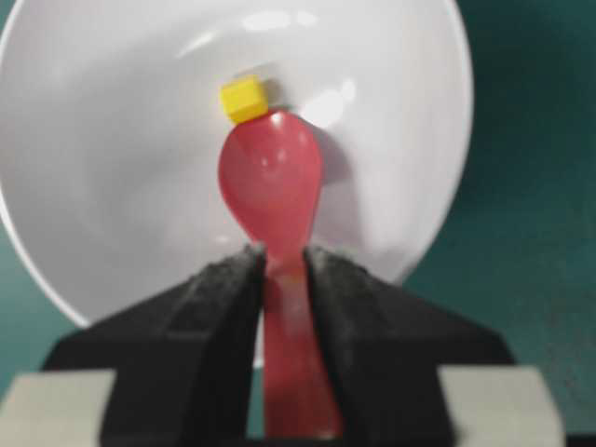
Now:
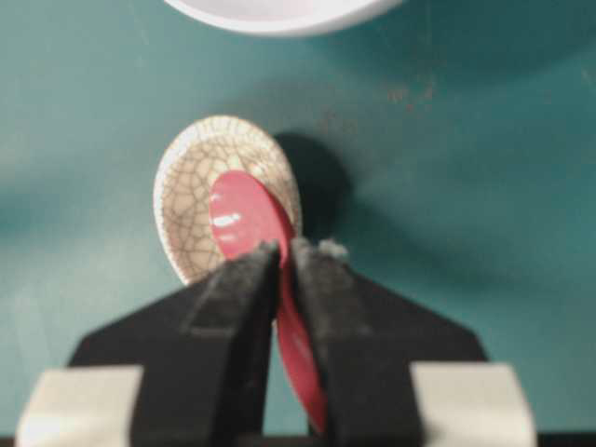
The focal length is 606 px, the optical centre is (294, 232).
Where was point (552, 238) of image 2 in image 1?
out of view
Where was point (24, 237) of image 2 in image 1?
out of view
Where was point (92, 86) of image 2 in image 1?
out of view
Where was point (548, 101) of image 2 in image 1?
hidden
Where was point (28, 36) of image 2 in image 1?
out of view
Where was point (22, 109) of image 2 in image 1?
out of view
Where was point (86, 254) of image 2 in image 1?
out of view
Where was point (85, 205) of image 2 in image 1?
out of view
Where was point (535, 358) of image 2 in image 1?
out of view
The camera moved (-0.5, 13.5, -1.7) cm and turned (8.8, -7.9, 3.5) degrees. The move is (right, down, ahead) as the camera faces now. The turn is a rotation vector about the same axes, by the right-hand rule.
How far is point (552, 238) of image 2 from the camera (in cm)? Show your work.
Match in image 1: out of view, so can't triangulate
Estimated depth ≈ 22.3 cm
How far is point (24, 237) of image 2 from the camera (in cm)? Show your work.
Match in image 1: out of view, so can't triangulate
Estimated depth ≈ 31.1 cm
